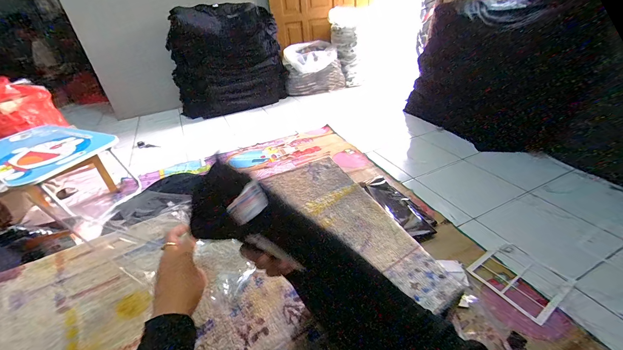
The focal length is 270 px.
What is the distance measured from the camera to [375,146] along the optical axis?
217.6cm

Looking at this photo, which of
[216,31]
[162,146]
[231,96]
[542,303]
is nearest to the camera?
[542,303]

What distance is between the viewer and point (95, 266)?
471 mm

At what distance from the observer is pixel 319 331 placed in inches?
15.64

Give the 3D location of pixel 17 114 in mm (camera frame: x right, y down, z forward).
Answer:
(-1519, -315, 1396)

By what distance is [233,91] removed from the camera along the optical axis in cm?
220.1

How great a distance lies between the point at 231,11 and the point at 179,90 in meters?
0.722

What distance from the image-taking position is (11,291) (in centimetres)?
43.8

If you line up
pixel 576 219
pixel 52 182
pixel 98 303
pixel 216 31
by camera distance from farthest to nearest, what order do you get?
pixel 216 31, pixel 52 182, pixel 576 219, pixel 98 303

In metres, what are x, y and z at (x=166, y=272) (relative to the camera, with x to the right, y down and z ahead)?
(-0.196, 0.132, 0.365)

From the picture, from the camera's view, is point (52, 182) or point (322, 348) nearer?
point (322, 348)

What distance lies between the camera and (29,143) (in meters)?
1.218

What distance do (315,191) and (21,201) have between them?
1.482 metres

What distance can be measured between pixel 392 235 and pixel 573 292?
58.9cm

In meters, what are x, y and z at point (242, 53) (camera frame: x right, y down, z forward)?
(-0.515, -0.910, 2.027)

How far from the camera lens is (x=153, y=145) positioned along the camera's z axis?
5.548ft

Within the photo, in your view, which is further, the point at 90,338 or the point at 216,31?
the point at 216,31

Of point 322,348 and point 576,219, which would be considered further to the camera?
point 576,219

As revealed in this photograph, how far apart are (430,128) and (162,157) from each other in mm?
1631

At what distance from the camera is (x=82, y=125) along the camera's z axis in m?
2.198

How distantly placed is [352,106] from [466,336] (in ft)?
6.075

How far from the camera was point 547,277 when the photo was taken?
0.756 meters

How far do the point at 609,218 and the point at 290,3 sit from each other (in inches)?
85.97
